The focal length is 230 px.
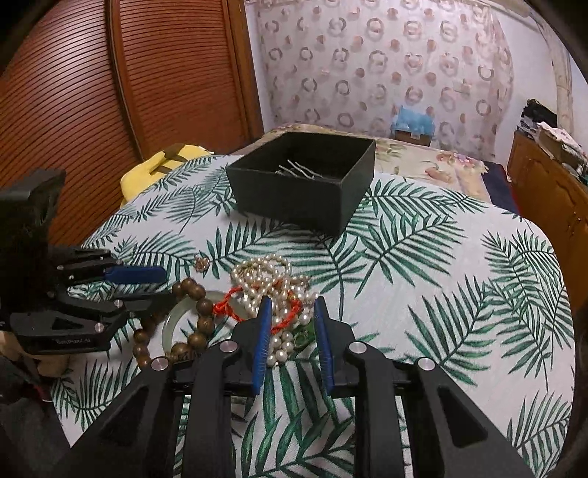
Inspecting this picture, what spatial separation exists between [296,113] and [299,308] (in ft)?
7.495

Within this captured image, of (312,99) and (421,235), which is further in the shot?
(312,99)

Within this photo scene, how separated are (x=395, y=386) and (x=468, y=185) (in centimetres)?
108.6

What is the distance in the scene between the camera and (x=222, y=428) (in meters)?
0.044

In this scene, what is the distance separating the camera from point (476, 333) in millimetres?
117

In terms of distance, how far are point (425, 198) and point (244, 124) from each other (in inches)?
52.16

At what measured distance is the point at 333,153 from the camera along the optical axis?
0.892ft

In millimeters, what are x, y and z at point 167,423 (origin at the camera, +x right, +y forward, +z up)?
(-37, 44, -52)

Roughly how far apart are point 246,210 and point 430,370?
0.766 feet

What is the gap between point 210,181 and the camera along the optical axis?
33.6 centimetres

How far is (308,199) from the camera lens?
0.192m

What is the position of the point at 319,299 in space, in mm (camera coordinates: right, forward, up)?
(15, 120, -28)

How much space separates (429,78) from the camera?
1.193m

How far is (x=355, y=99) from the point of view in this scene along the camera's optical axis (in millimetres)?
1631

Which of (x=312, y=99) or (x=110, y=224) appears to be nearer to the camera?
(x=110, y=224)

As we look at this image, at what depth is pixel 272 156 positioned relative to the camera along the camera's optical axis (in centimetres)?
27.8

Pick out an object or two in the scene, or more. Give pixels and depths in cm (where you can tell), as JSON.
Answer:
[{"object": "pale jade bangle", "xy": [184, 305]}, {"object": "palm-leaf tablecloth", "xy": [441, 276], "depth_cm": 16.0}, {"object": "pearl necklace", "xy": [274, 291]}, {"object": "red braided cord", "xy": [285, 324]}]

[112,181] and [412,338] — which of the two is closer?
[412,338]
